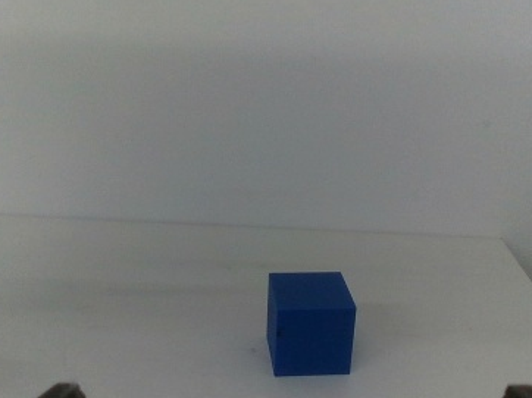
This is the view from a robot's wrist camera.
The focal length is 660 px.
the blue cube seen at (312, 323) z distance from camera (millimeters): 415
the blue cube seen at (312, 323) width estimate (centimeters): 5.5
